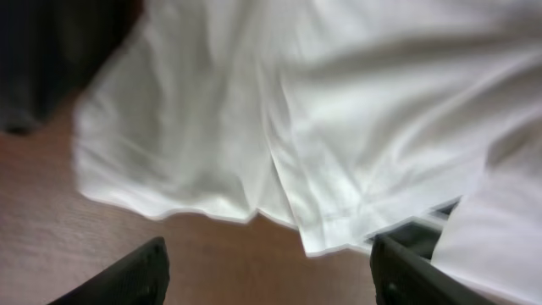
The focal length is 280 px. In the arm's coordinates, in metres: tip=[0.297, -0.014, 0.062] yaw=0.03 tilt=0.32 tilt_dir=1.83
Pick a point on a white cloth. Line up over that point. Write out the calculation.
White cloth: at (488, 249)
Where the gripper would land: (279, 191)
Offset right in the image ≈ 0.128 m
Offset up in the image ≈ -0.033 m
Image right, in the arm's axes = (cos(yaw), sin(yaw)) = (cos(0.03), sin(0.03)) = (1.000, 0.030)
Image up, in the arm's axes = (-sin(yaw), cos(yaw)) = (-0.030, 1.000)
Move = offset right × image right + offset up × image up = 0.128 × (1.000, 0.030) + (-0.033) × (-0.030, 1.000) = (0.129, -0.029) m
Goal = tip + move = (0.297, -0.014) + (0.129, -0.029) = (0.426, -0.043) m
Distance to move = √(0.129² + (-0.029)²) = 0.132 m
Lined up already (within 0.02 m)? 0.132 ≥ 0.02, so no
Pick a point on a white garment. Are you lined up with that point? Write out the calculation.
White garment: at (311, 111)
Where the gripper would land: (279, 191)
Offset right in the image ≈ 0.017 m
Offset up in the image ≈ 0.048 m
Image right, in the arm's axes = (cos(yaw), sin(yaw)) = (cos(0.03), sin(0.03)) = (1.000, 0.030)
Image up, in the arm's axes = (-sin(yaw), cos(yaw)) = (-0.030, 1.000)
Move = offset right × image right + offset up × image up = 0.017 × (1.000, 0.030) + 0.048 × (-0.030, 1.000) = (0.016, 0.049) m
Goal = tip + move = (0.297, -0.014) + (0.016, 0.049) = (0.313, 0.035) m
Distance to move = √(0.016² + 0.049²) = 0.052 m
Lined up (within 0.02 m)? 0.052 ≥ 0.02, so no
